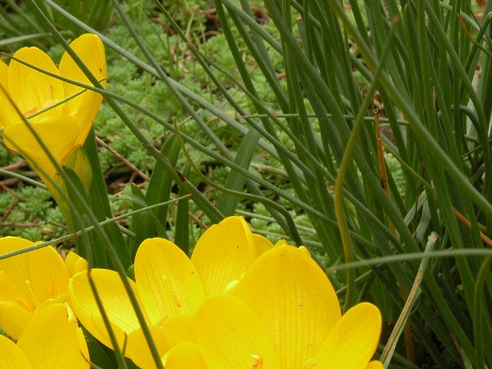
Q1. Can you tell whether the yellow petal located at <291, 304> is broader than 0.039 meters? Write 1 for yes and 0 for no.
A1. 0

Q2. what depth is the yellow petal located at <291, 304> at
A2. Somewhere near 35.2 centimeters.

